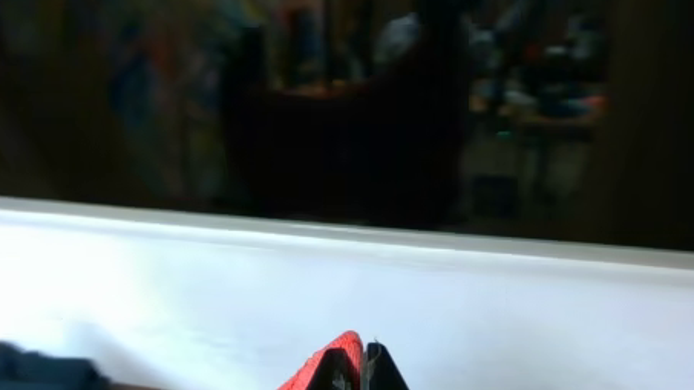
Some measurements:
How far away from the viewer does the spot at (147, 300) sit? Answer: 0.885 meters
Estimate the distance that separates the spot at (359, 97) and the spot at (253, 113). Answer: 0.163 meters
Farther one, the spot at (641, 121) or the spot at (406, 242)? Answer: the spot at (406, 242)
